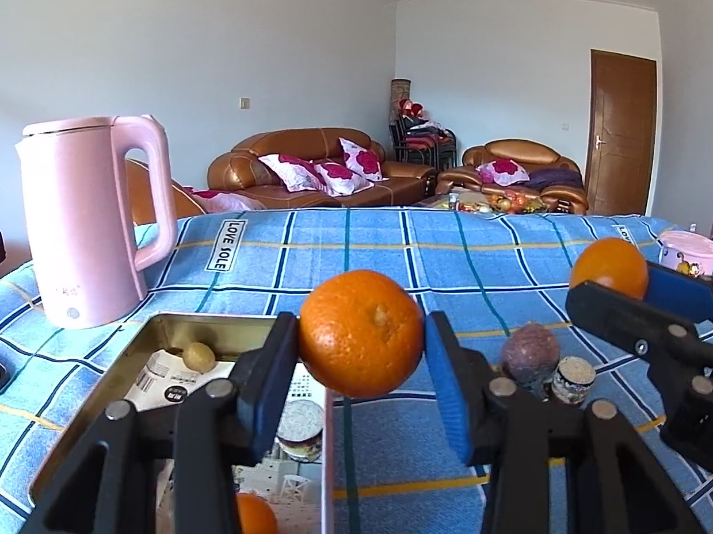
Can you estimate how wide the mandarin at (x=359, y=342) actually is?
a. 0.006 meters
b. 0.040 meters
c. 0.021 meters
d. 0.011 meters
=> b
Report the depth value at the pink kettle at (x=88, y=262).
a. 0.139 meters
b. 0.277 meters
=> b
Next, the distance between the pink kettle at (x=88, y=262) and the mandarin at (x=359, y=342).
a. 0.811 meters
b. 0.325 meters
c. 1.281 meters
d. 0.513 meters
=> b
